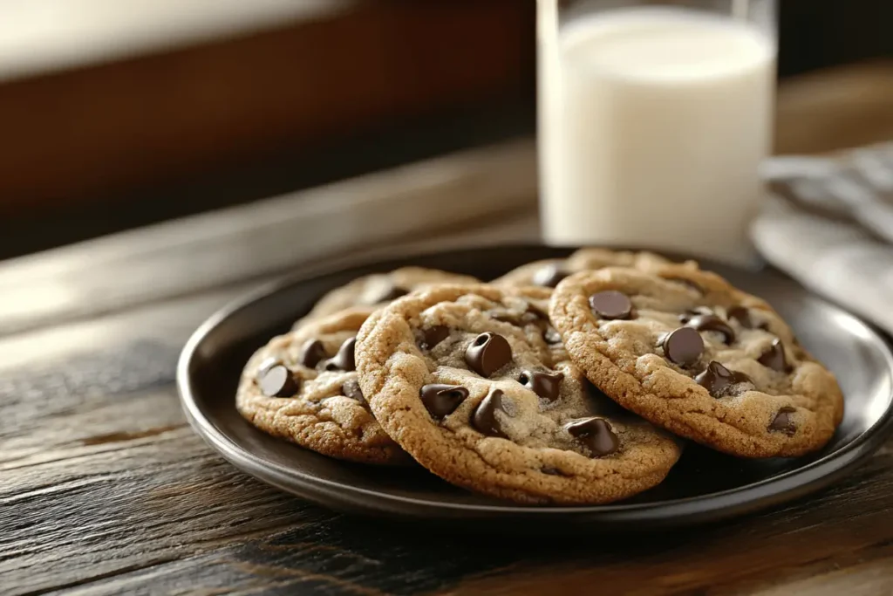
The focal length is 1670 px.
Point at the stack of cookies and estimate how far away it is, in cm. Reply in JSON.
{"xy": [544, 378], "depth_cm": 39.6}
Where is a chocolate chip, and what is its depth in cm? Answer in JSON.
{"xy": [719, 379], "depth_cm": 40.2}
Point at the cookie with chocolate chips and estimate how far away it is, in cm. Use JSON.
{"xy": [501, 400], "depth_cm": 38.9}
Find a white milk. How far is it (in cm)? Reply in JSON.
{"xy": [654, 129], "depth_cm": 55.3}
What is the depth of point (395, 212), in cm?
62.0
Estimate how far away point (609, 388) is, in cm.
39.4
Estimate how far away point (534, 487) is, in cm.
37.7
